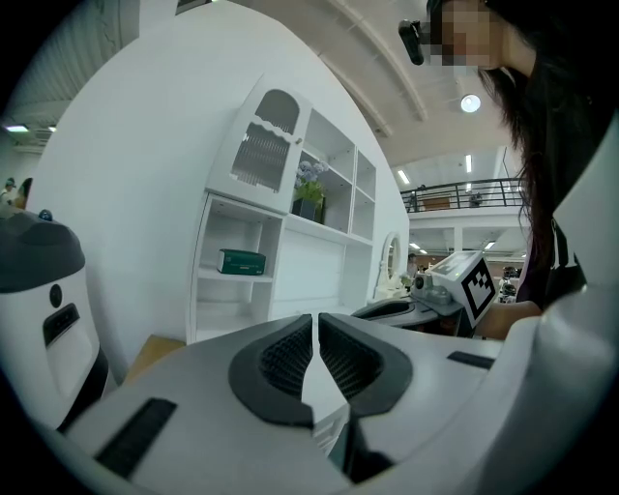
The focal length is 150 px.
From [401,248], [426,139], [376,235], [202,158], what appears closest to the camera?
[202,158]

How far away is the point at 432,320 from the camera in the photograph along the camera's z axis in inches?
4.78

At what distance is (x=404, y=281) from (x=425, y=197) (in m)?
4.066

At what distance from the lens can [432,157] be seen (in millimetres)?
3503

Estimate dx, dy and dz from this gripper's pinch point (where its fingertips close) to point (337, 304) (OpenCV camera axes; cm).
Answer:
(19.6, 42.1, 103.2)

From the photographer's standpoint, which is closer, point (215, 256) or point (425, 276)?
point (425, 276)

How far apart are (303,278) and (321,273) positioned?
0.533 ft

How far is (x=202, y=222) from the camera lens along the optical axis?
0.379 metres

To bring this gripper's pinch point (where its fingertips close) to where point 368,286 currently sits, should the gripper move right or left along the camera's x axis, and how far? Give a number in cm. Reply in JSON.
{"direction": "right", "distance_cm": 40.5}

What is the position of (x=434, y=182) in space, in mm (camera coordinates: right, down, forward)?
(4334, -2273, 4034)

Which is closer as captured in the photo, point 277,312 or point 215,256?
point 215,256

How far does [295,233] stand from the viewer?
88.8 centimetres

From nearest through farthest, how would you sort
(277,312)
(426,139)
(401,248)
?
(277,312) → (401,248) → (426,139)

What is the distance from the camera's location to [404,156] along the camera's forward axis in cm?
407.1

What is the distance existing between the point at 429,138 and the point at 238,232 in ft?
19.752

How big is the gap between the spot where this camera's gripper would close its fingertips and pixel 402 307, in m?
0.138

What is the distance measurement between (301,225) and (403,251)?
2.277 metres

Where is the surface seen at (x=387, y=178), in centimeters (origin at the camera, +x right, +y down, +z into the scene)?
(109.3, -99.1, 188.1)

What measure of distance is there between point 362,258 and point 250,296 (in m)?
0.792

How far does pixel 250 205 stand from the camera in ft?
1.544

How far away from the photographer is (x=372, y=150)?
1.626 meters

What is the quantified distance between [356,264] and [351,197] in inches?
20.05

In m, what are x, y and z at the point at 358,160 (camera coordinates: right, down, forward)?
(0.354, -0.657, 1.003)

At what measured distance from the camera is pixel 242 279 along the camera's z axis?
462 mm

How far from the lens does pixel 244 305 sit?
26.29 inches

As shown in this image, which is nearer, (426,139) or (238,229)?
(238,229)

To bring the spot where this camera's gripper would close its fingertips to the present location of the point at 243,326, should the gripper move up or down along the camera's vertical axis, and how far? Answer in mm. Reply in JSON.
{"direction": "down", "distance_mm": 295}
